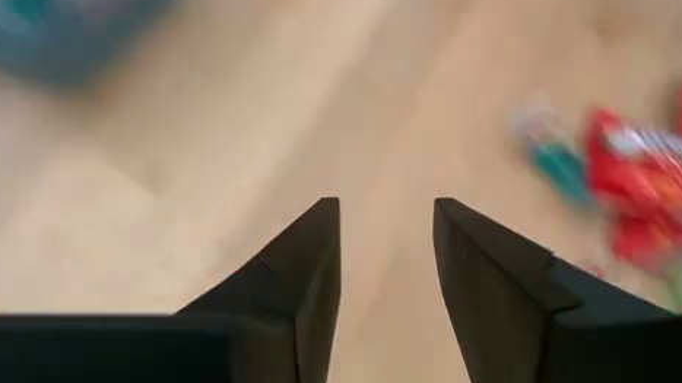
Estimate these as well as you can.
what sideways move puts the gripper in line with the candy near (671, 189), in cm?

17.3 cm right.

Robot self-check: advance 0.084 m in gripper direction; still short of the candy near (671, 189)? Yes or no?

Yes.

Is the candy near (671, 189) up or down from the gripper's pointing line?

Down.

